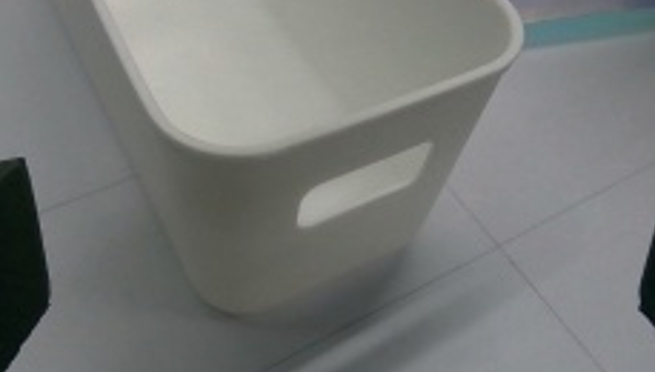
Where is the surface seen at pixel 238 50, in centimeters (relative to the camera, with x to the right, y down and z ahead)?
(-4.0, -6.1, 28.5)

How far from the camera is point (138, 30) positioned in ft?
0.942

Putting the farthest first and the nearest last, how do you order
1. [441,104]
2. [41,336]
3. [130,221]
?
[130,221] > [41,336] > [441,104]

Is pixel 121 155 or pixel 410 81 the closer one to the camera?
pixel 410 81

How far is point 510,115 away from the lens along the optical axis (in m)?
0.276

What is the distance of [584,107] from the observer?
28.4 centimetres

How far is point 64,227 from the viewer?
0.224 metres

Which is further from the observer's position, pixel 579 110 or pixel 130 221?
pixel 579 110

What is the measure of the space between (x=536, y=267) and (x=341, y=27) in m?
0.117

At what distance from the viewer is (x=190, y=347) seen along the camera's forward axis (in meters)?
0.200

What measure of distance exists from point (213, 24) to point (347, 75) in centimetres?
8.0

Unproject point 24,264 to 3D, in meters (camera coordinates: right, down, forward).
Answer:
(-0.042, 0.011, 0.084)

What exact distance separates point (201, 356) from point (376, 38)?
0.125 meters

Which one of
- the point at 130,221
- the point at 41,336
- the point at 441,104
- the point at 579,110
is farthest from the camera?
the point at 579,110

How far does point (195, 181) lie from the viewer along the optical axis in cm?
13.9

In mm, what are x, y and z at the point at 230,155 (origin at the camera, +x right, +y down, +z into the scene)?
(-20, -6, 127)

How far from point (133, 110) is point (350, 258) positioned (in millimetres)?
86

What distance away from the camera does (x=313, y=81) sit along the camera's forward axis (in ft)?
0.900

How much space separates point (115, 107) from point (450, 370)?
14.2 centimetres

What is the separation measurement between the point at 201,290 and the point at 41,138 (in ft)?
0.343

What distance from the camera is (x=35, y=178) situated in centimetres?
23.6

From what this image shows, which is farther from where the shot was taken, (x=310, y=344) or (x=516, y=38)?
(x=310, y=344)

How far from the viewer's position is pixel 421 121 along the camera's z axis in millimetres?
153
